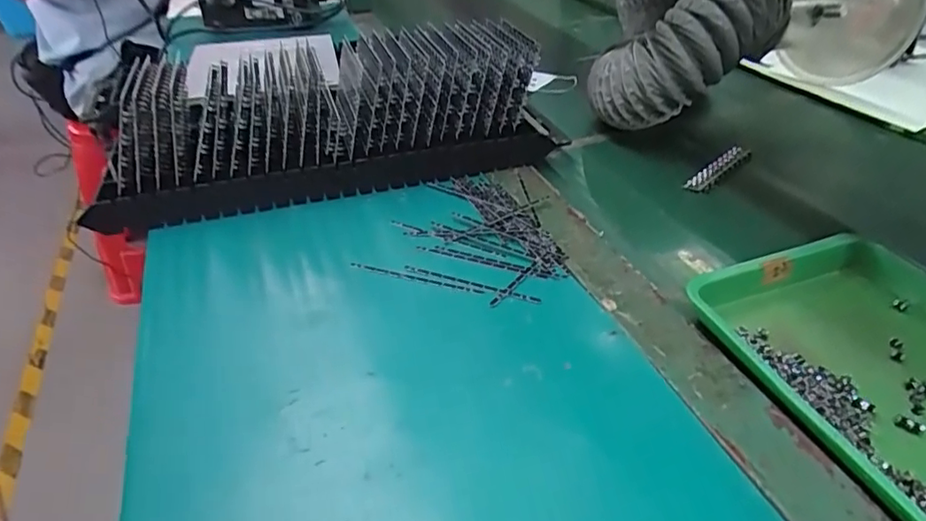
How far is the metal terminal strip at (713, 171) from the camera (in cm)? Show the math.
Edges: (689, 191), (743, 148)
Physical span ≈ 6.7 cm
Span in the image = √((743 - 689)² + (191 - 148)²) = 69 px
Focal length ≈ 580 px
Distance from the camera = focal length · physical span / span in the image = 580 · 6.7 / 69 = 56.3 cm
